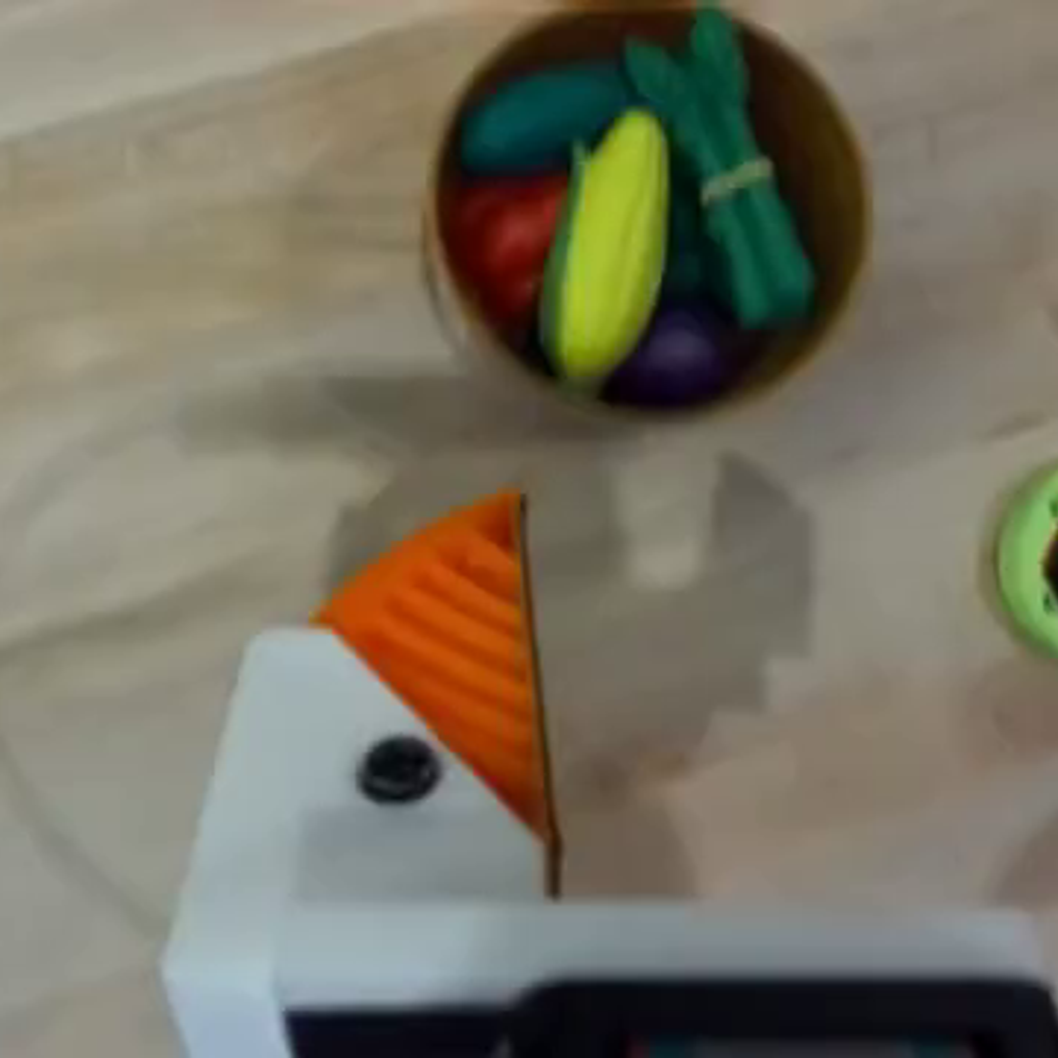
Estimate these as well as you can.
To pick up the vegetable, how wide is it across in inches? 1.5 inches
What is the length of the vegetable at its widest or tallest, whichever is longer in inches? 3.8 inches
Estimate the camera's range to the bucket. Answer in inches. 14.9 inches
